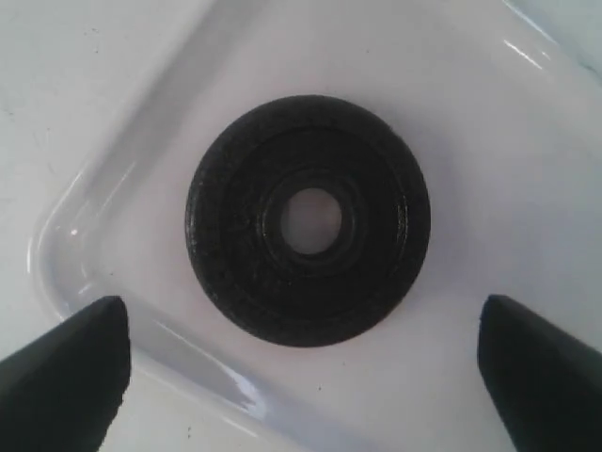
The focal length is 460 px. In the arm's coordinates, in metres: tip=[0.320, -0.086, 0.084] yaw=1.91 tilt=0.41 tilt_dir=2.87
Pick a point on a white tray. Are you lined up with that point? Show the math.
White tray: at (75, 254)
Going straight down, the gripper lands at: (269, 287)
Gap right in the image ~ -0.069 m
Gap up in the image ~ 0.013 m
Image right, in the arm's axes = (cos(yaw), sin(yaw)) = (cos(1.91), sin(1.91)) = (-0.333, 0.943)
Image up, in the arm's axes = (-sin(yaw), cos(yaw)) = (-0.943, -0.333)
Move = gap right * image right + gap up * image up = -0.069 * (-0.333, 0.943) + 0.013 * (-0.943, -0.333) = (0.011, -0.069) m
Target = tip + move = (0.320, -0.086) + (0.011, -0.069) = (0.331, -0.155) m
Length of the move = sqrt(0.011**2 + (-0.069)**2) = 0.070 m
Lined up (within 0.02 m)? 0.070 >= 0.02, so no
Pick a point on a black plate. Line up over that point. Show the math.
Black plate: at (308, 218)
Going straight down, the gripper lands at: (269, 287)
Gap right in the image ~ 0.018 m
Gap up in the image ~ 0.026 m
Image right, in the arm's axes = (cos(yaw), sin(yaw)) = (cos(1.91), sin(1.91)) = (-0.333, 0.943)
Image up, in the arm's axes = (-sin(yaw), cos(yaw)) = (-0.943, -0.333)
Move = gap right * image right + gap up * image up = 0.018 * (-0.333, 0.943) + 0.026 * (-0.943, -0.333) = (-0.031, 0.008) m
Target = tip + move = (0.320, -0.086) + (-0.031, 0.008) = (0.289, -0.078) m
Length of the move = sqrt((-0.031)**2 + 0.008**2) = 0.032 m
Lined up before the move (within 0.02 m)? 0.032 >= 0.02, so no
